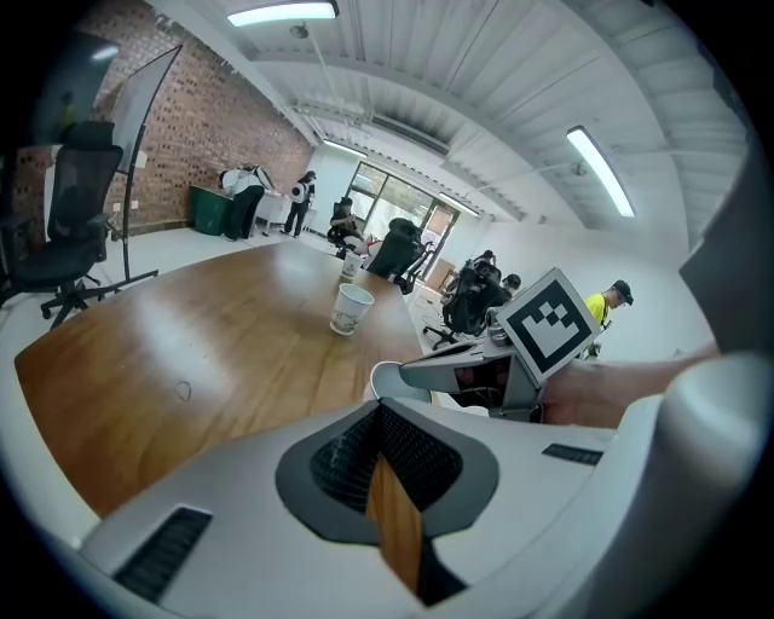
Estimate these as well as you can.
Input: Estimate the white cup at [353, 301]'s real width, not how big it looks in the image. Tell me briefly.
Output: Somewhere near 61 mm.
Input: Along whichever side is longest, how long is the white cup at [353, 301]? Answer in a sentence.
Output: It comes to about 104 mm.
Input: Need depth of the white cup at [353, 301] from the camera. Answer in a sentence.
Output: I'd estimate 333 mm.
